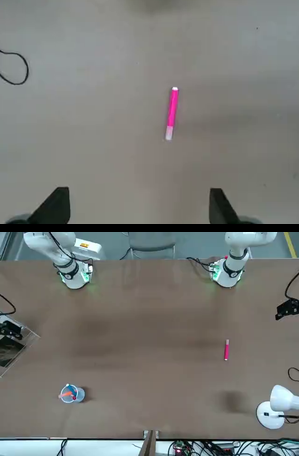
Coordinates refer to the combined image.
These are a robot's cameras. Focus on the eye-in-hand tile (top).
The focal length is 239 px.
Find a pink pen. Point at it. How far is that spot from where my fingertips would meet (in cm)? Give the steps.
Where the fingertips would meet: at (141, 191), depth ≈ 15.6 cm
Pink pen: at (171, 113), depth ≈ 58.3 cm
Ahead = object depth − fingertip depth = 58.3 − 15.6 = 42.7 cm
Right of the fingertips ≈ 5.1 cm
Down from the fingertips ≈ -5.4 cm
Total distance = √(ahead² + right² + down²) = √(42.7² + 5.1² + (-5.4)²) = 43.3 cm
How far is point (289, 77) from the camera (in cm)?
58.1
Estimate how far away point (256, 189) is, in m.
0.64
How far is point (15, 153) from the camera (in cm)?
61.1
